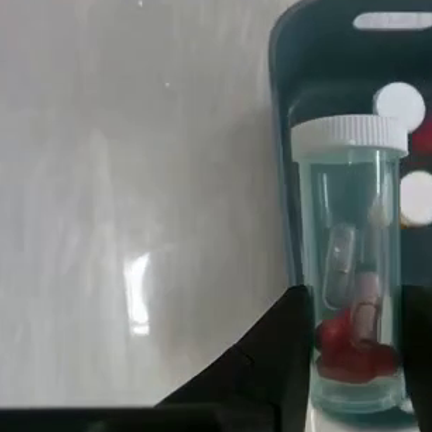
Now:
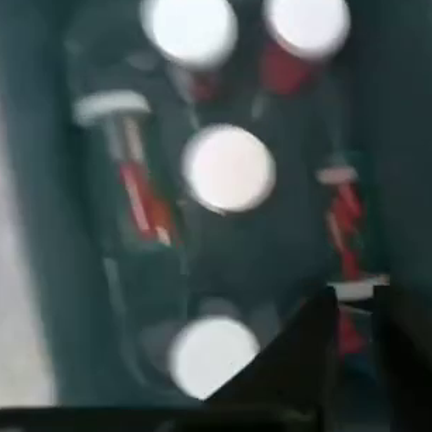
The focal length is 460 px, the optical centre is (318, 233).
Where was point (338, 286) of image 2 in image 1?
out of view
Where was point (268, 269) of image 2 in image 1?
[404, 275]
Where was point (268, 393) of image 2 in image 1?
on the gripper
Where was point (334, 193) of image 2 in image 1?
out of view
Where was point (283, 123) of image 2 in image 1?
hidden
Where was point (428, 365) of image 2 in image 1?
on the gripper
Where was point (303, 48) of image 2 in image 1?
out of view
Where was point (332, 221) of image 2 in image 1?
out of view
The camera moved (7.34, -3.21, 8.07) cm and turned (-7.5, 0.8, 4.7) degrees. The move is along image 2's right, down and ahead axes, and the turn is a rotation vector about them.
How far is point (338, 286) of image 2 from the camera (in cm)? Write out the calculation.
Match in image 1: out of view, so can't triangulate
Depth ≈ 19.8 cm
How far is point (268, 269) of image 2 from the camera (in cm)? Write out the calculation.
Match in image 1: (404, 275)
Lens distortion: small
Corrected for the turn = (404, 275) rotated by (7.5, -0.8, -4.7) degrees = (398, 208)
Shift in x = 398 - 268 = 130 px
Pixels from centre = 398 - 318 = 80 px
Depth = (focal length · move right - pixels from centre · move ahead) / shift = (460 · 7.34 - 80 · 8.07) / 130 = (3376.4 - 645.6) / 130 = 2730.8 / 130 = 21.0 cm
